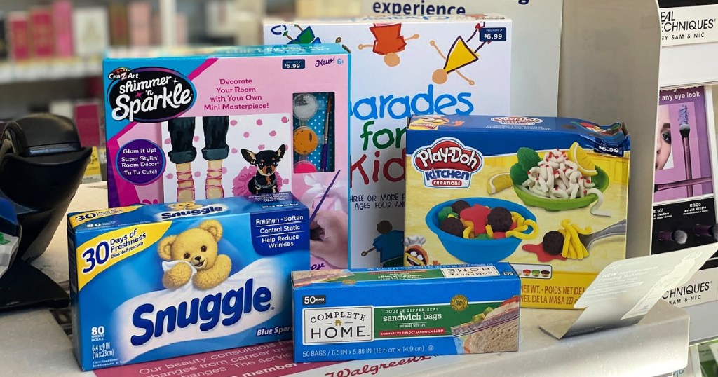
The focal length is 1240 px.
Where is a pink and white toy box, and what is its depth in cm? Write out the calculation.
Location: (233, 131)
Edges: (106, 105), (347, 152)
Size in pixels = √((347 - 106)² + (152 - 105)²) = 246 px
Actual size ≈ 21.1 cm
Distance = focal length · actual size / size in pixels = 1240 · 21.1 / 246 = 106.4 cm
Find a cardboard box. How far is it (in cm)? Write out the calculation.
Location: (402, 93)
Edges: (350, 265), (441, 16)
Size in pixels = √((441 - 350)² + (265 - 16)²) = 265 px
Actual size ≈ 24.8 cm
Distance = focal length · actual size / size in pixels = 1240 · 24.8 / 265 = 116.0 cm
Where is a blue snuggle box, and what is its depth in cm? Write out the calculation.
Location: (184, 277)
Edges: (71, 302), (308, 247)
Size in pixels = √((308 - 71)² + (302 - 247)²) = 243 px
Actual size ≈ 19.1 cm
Distance = focal length · actual size / size in pixels = 1240 · 19.1 / 243 = 97.5 cm
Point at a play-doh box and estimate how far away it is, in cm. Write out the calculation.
Location: (517, 197)
Edges: (408, 178), (625, 216)
Size in pixels = √((625 - 408)² + (216 - 178)²) = 220 px
Actual size ≈ 19.0 cm
Distance = focal length · actual size / size in pixels = 1240 · 19.0 / 220 = 107.1 cm
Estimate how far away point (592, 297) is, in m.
0.986
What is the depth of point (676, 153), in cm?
118.2
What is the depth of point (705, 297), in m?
1.226
